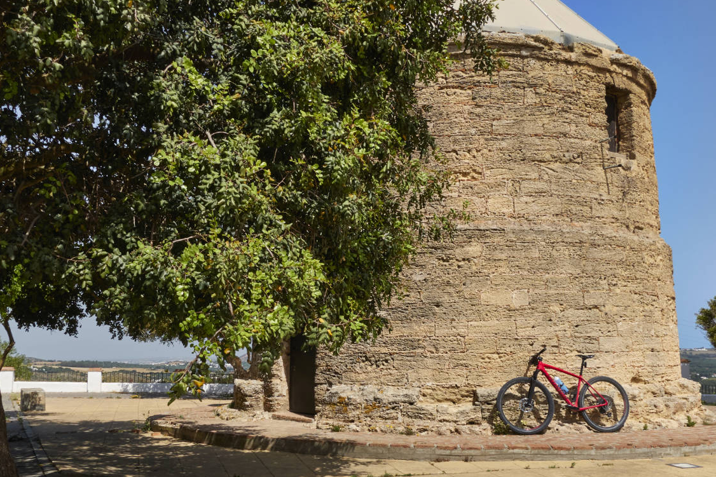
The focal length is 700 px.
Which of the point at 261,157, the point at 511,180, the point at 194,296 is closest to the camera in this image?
the point at 194,296

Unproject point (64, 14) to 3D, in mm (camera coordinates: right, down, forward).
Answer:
(-2085, -1582, 5037)

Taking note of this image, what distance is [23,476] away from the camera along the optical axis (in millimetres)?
8269

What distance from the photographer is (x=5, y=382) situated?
72.2ft

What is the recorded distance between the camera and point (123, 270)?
16.7ft

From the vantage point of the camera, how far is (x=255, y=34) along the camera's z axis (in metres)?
6.02

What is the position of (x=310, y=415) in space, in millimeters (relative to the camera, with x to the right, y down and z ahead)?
(-920, 3441, 13334)

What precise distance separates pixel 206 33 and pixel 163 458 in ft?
20.7

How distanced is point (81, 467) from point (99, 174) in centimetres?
475

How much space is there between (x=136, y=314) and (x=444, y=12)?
465 centimetres

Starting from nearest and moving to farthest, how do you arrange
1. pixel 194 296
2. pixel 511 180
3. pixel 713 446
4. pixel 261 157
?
pixel 194 296, pixel 261 157, pixel 713 446, pixel 511 180

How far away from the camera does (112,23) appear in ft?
17.6

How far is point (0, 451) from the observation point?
270 inches

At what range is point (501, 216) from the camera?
37.4 feet

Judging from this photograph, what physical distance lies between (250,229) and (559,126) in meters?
7.92

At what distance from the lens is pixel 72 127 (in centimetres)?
569

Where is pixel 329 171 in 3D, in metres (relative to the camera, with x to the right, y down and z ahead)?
(-0.24, -0.55, 5.81)

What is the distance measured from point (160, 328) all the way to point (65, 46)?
2.10 meters

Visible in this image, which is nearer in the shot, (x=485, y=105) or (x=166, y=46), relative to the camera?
(x=166, y=46)

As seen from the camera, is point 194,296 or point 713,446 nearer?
point 194,296

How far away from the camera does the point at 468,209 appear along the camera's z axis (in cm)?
1126

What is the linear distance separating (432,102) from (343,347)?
429cm

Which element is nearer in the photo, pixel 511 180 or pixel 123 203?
pixel 123 203
